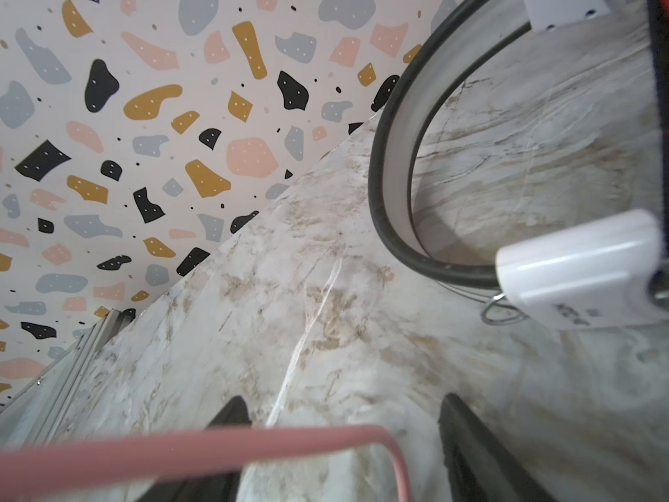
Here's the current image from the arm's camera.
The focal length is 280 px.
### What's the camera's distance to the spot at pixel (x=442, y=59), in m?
It's about 0.167 meters away.

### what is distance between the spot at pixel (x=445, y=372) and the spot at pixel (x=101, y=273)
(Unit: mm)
approx 480 millimeters

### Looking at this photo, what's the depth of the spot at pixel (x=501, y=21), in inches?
Looks like 5.9 inches.

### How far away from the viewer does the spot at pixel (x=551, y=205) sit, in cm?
The spot at pixel (x=551, y=205) sits about 12.9 centimeters away.

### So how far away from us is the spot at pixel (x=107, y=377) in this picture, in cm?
Around 31.7 centimeters.

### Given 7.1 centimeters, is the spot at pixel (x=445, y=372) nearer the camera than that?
no

